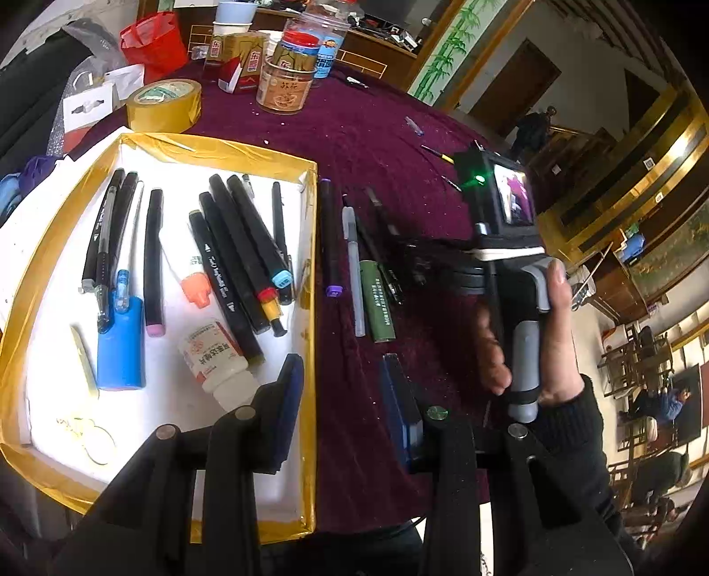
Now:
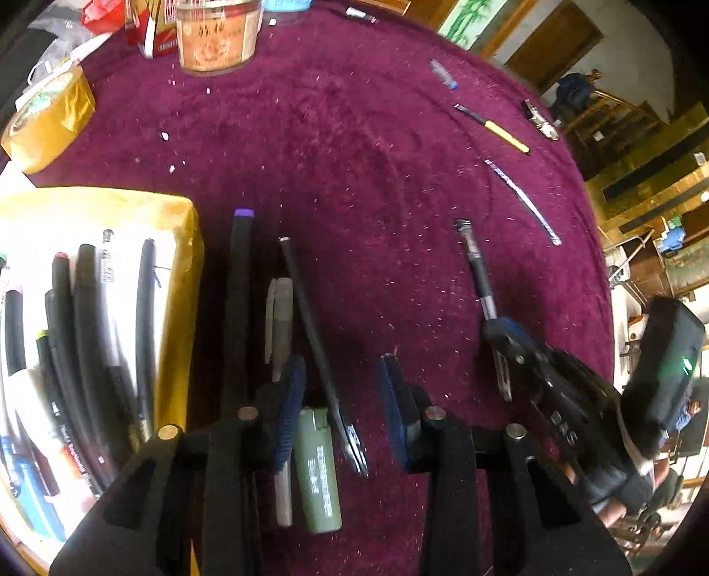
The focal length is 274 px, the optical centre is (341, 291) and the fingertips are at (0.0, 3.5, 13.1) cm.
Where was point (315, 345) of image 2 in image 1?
[367, 240]
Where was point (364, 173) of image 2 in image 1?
[376, 177]
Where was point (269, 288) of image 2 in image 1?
[343, 211]
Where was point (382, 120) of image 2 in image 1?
[380, 152]
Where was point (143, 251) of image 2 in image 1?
[274, 187]
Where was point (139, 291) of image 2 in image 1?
[273, 206]
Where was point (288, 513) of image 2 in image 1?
[362, 327]
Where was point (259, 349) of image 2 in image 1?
[340, 235]
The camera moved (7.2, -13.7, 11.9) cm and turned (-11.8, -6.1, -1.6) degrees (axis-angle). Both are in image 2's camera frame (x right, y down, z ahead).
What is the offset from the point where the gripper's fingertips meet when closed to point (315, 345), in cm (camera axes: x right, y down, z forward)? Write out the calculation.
Same point in image 1: (367, 240)
Lens distortion: small
Corrected for the turn = (367, 240) rotated by (11.8, 6.1, 1.6) degrees = (402, 178)
Disparity in y = 178 - 345 = -167 px
Pixels from centre = 178 - 291 = -113 px
Depth = (focal length * move down - pixels from centre * move ahead) / disparity = (274 * (-13.7) - (-113) * 11.9) / (-167) = (-3753.8 - (-1344.7)) / (-167) = -2409.1 / (-167) = 14.4 cm
Right of the camera = (x - centre x) * depth / focal length = (315 - 341) * 14.4 / 274 = -1.4 cm
Down from the camera = (y - centre y) * depth / focal length = (345 - 291) * 14.4 / 274 = 2.8 cm
Offset = (right, down, depth) - fingertips = (-1.4, 2.8, 14.4) - (0.0, 3.5, 13.1) = (-1.4, -0.7, 1.3) cm
Between the fingers? maybe
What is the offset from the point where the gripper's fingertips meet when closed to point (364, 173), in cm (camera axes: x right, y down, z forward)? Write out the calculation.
Same point in image 1: (376, 177)
Lens distortion: too large to triangulate
Depth ≈ 18.6 cm
Right of the camera ≈ 1.7 cm
Down from the camera ≈ -8.6 cm
Offset = (right, down, depth) - fingertips = (1.7, -8.6, 18.6) - (0.0, 3.5, 13.1) = (1.7, -12.1, 5.5) cm
Between the fingers? no
